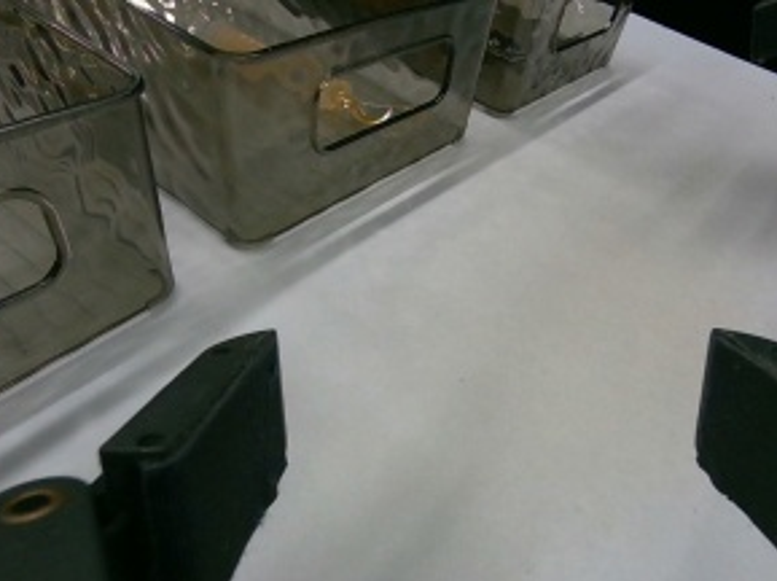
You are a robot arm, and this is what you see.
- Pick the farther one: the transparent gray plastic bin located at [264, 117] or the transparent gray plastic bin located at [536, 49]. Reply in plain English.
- The transparent gray plastic bin located at [536, 49], it's more distant.
